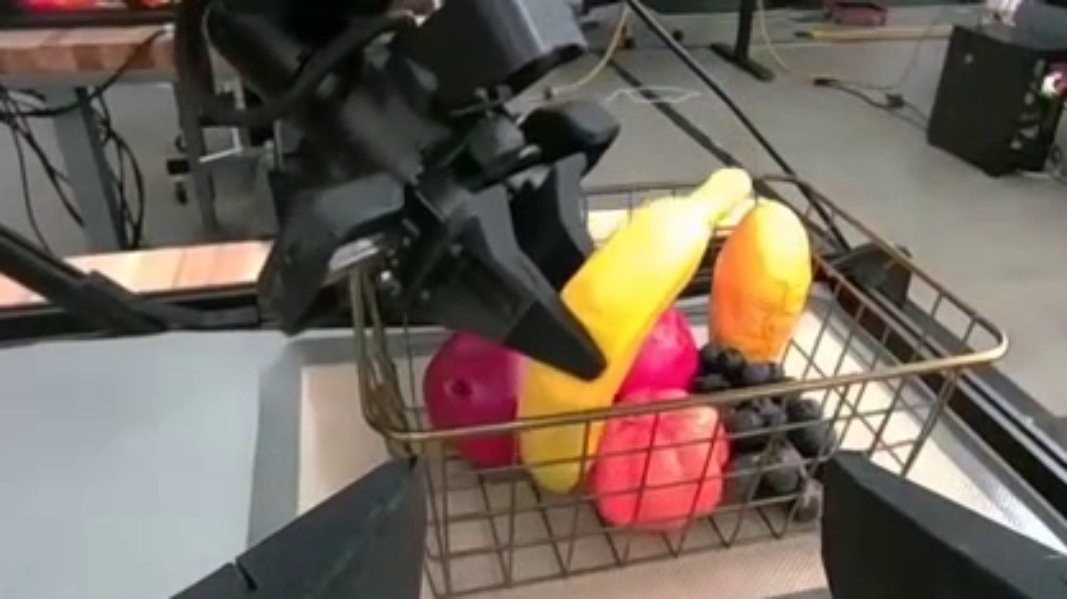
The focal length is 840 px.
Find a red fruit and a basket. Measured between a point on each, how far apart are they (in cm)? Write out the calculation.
Red fruit: pixel (661, 454), depth ≈ 39.0 cm
Basket: pixel (889, 339), depth ≈ 57.4 cm
Difference across the image ≈ 18.8 cm
Depth difference = 57.4 - 39.0 = 18.4 cm
Distance = √(difference across the image² + depth difference²) = √(18.8² + 18.4²) = 26.3 cm
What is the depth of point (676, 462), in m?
0.39
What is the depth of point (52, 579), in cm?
39.5
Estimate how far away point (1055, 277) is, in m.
2.46
